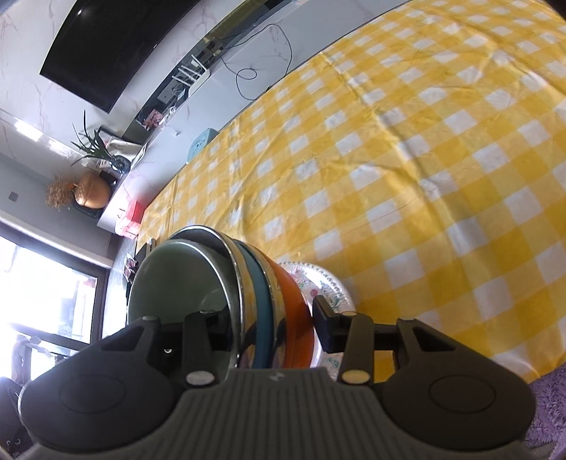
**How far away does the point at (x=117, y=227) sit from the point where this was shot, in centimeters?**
It's 179.9 centimeters away.

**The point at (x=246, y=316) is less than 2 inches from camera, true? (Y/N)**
N

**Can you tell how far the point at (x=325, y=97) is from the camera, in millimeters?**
That's 345 millimeters.

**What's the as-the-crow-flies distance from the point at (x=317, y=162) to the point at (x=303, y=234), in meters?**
0.093 meters or so.

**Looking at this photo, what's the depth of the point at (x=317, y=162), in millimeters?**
307 millimeters from the camera.

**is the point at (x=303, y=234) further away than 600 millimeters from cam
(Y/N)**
N

